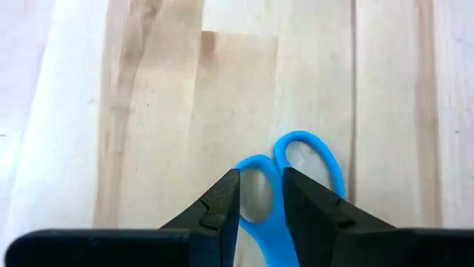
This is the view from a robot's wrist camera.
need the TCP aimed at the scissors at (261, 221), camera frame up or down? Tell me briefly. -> That's a move down.
